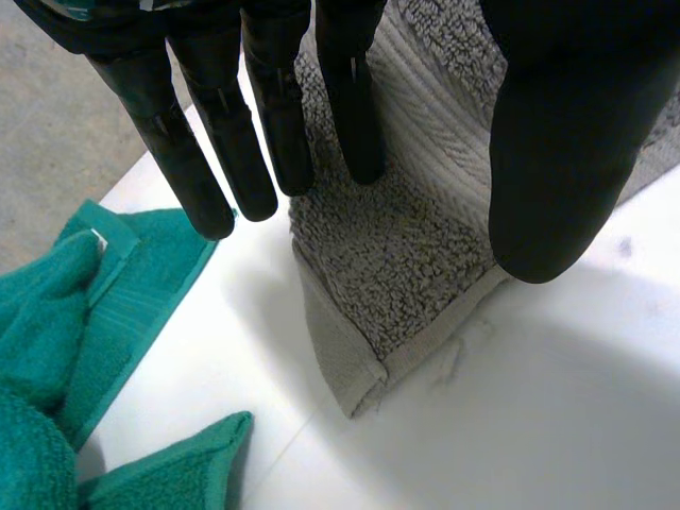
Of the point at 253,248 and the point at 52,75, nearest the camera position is the point at 253,248.
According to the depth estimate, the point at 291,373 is 15.5 cm from the camera.
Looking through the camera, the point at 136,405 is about 19.6 cm away.
